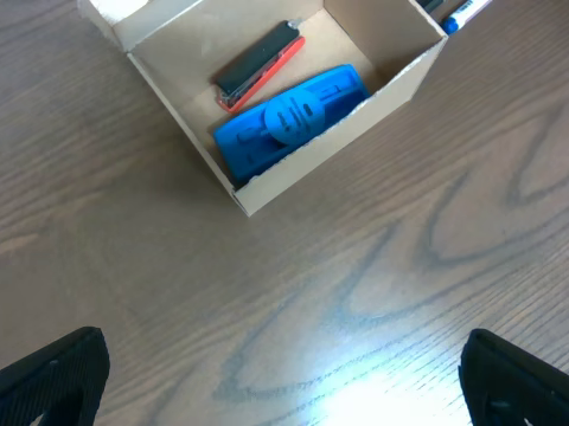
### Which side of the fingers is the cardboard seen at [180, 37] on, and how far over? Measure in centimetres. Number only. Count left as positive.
+7.8

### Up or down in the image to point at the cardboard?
up

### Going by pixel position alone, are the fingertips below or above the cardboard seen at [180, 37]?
below

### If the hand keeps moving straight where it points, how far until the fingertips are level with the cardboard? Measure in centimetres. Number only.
26.1

